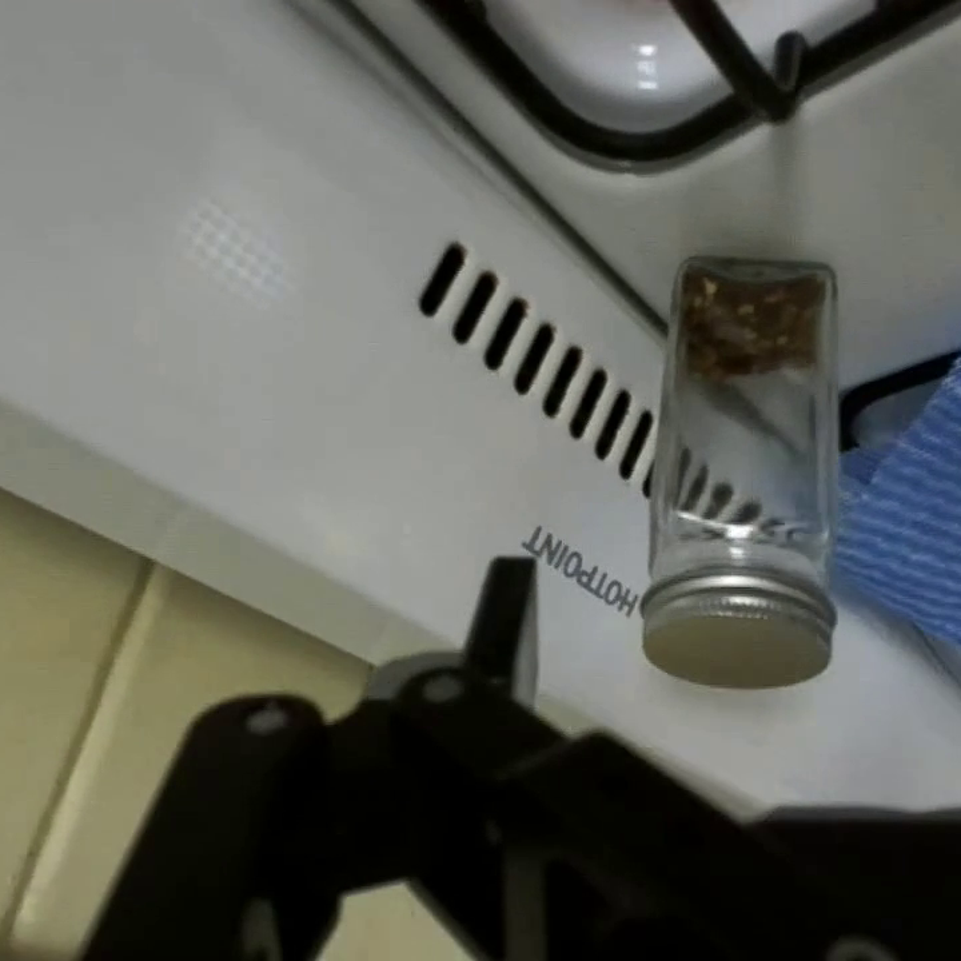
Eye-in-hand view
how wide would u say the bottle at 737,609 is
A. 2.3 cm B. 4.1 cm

B.

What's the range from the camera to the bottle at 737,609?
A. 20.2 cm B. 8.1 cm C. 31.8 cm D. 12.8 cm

A.

